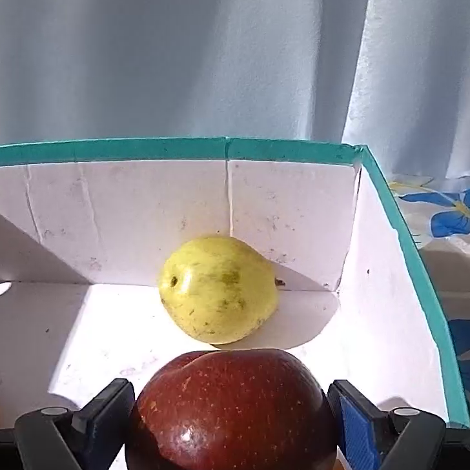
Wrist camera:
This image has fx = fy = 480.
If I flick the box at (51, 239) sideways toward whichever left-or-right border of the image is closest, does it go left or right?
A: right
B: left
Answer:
B
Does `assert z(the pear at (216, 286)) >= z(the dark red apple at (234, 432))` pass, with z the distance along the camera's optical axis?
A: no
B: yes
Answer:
B
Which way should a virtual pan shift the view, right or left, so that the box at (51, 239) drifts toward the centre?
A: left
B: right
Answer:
A
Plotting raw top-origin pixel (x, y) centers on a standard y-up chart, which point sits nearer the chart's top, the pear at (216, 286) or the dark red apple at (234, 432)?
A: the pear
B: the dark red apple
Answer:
B
